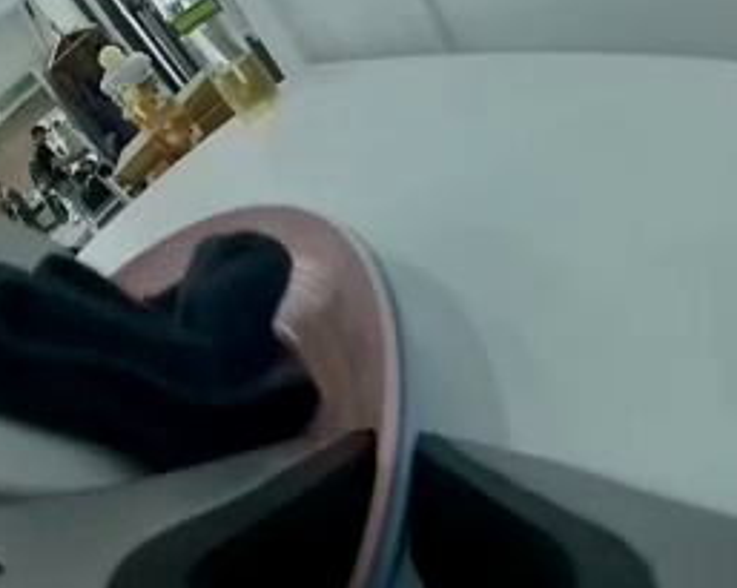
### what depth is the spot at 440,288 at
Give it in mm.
It's about 188 millimeters away.

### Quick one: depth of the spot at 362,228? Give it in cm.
It's 24.8 centimeters away.

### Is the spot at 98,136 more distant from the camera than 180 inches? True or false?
False

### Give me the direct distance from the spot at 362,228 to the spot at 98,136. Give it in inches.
135.6 inches

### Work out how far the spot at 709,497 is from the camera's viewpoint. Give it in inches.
Maybe 3.5 inches.

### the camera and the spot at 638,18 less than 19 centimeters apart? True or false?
False

